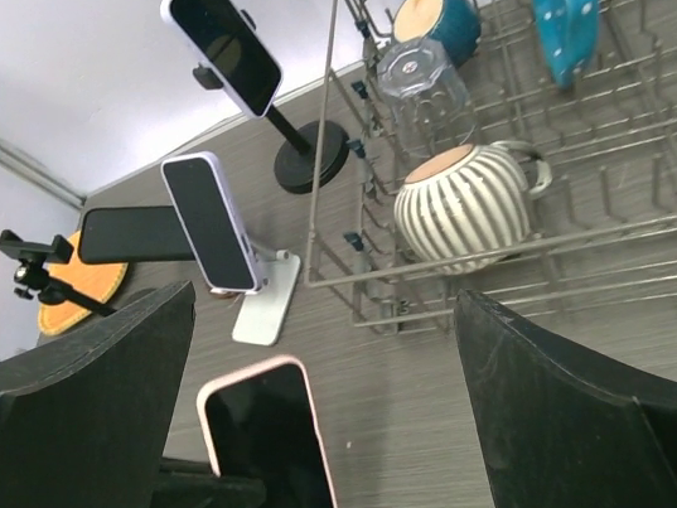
Prompt: Between pixel (454, 18) and pixel (111, 92), which is further from where the shot was taken?
Response: pixel (111, 92)

Prompt: Pixel (444, 392) is how far from the camera? Use cm. Round it. Number only.
Response: 42

Prompt: Tell me how far into the scene pixel (511, 208) sits, measured from the camera. Use cm. Round it. Number only.
Response: 35

Prompt: What depth would a depth sensor at the camera report for pixel (100, 24)? Use cm. Round it. Number only.
Response: 69

